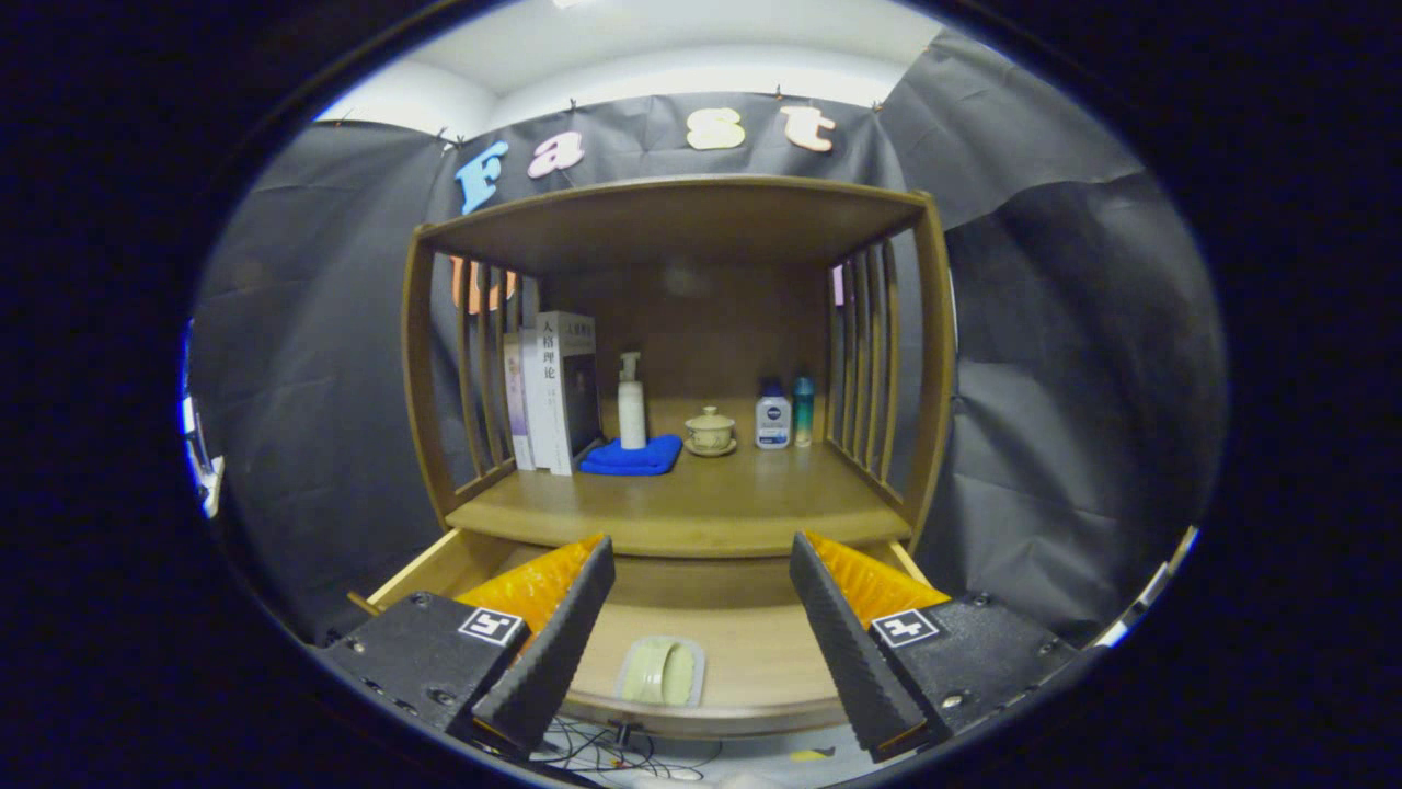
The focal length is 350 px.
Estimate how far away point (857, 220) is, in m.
0.316
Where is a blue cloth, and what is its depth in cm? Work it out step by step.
Location: (616, 461)
Opposite edges: (587, 455), (677, 455)
Span in pixels = 677 − 587 = 90 px
True span ≈ 14.0 cm
Distance from the camera = focal length × true span ÷ span in pixels = 350 × 14.0 ÷ 90 = 54.4 cm
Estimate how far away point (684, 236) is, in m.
0.407
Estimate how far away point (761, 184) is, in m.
0.250
